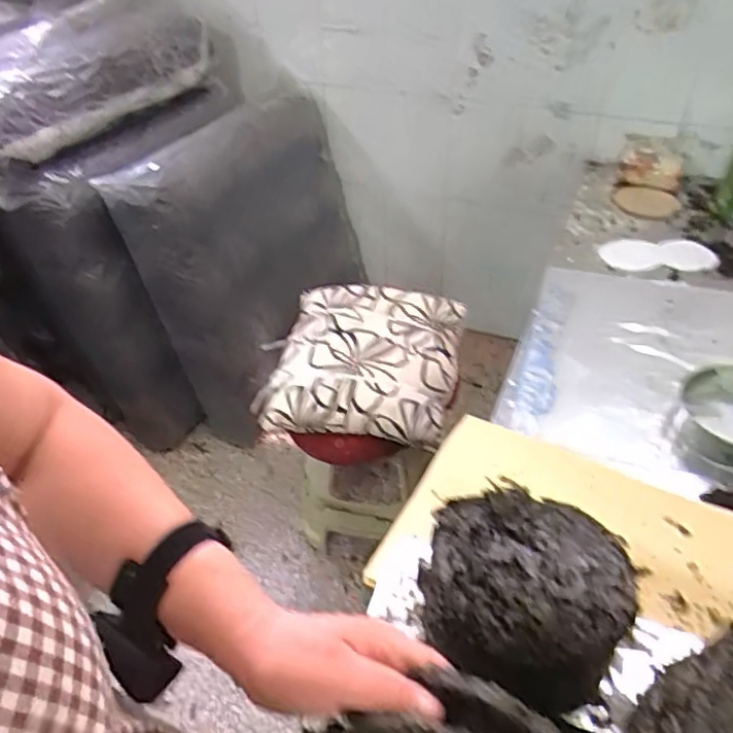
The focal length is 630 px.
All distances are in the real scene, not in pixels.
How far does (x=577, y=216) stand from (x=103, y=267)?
108.8 centimetres

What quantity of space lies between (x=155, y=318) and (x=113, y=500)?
126.0 centimetres

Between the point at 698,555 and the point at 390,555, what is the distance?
37.3cm

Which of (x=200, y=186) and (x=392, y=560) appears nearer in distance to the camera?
(x=392, y=560)

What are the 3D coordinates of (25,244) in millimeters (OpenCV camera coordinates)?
(-789, -282, 1464)

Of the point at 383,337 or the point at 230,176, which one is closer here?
the point at 383,337

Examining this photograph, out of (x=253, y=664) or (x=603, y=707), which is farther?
(x=603, y=707)

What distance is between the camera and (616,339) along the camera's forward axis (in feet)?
3.64

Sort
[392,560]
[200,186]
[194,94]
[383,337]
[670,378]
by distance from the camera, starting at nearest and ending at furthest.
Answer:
1. [392,560]
2. [670,378]
3. [383,337]
4. [200,186]
5. [194,94]

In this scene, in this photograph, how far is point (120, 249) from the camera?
1479 mm

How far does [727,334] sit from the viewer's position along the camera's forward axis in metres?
1.09

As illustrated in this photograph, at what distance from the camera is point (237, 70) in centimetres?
190.4

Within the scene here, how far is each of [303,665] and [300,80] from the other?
1826mm

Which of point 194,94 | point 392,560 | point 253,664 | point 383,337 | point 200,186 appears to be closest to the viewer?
point 253,664

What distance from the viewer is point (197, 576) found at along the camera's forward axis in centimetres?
38.5

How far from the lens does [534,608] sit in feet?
1.90

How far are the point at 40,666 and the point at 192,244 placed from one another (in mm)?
1301

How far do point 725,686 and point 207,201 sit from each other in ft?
4.45

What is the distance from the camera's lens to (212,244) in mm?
1446

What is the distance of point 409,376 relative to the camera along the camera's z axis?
1.22m

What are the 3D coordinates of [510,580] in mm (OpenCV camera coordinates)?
(134, 200, 592)

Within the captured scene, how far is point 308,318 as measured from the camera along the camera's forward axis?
1.35m

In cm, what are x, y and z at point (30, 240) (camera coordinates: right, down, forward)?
(-77.4, -29.1, 145.8)
